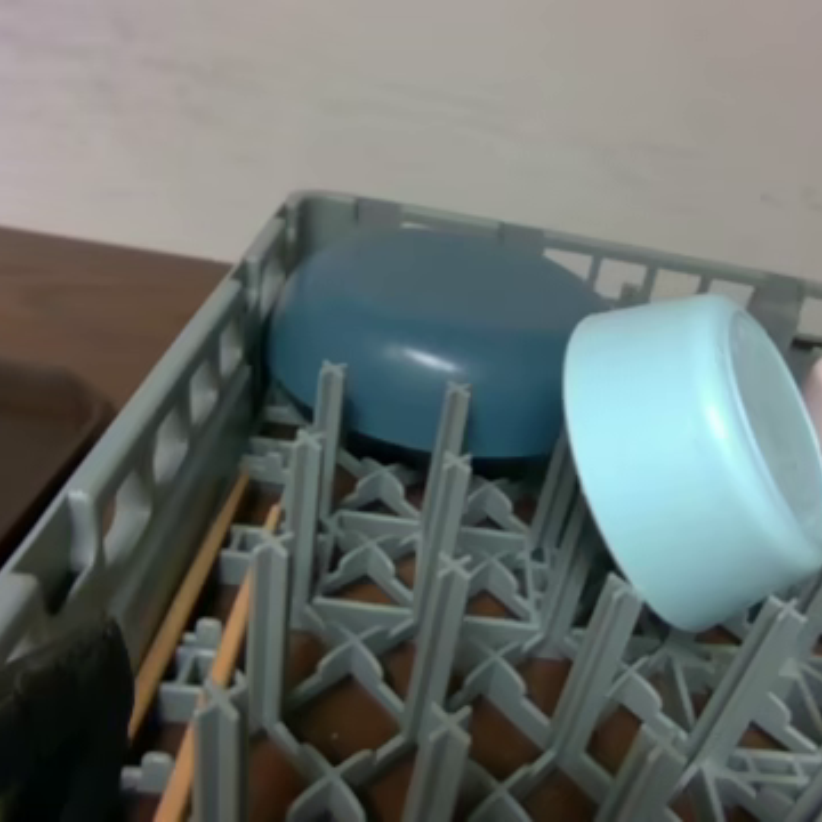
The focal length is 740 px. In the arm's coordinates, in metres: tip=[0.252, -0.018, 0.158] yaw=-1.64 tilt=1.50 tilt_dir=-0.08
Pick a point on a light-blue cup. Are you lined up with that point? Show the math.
Light-blue cup: pixel (695, 446)
Where the gripper would land, going straight down: below the picture
Offset right in the picture ~ 0.060 m
Offset up in the picture ~ 0.114 m
Picture right, in the arm's axes = (cos(yaw), sin(yaw)) = (cos(-1.64), sin(-1.64)) = (-0.069, -0.998)
Picture up, in the arm's axes = (-sin(yaw), cos(yaw)) = (0.998, -0.069)
Move = offset right * picture right + offset up * picture up = 0.060 * (-0.069, -0.998) + 0.114 * (0.998, -0.069) = (0.110, -0.068) m
Goal = tip + move = (0.252, -0.018) + (0.110, -0.068) = (0.362, -0.086) m
Distance to move = sqrt(0.110**2 + (-0.068)**2) = 0.129 m
Lined up (within 0.02 m)? 0.129 >= 0.02, so no
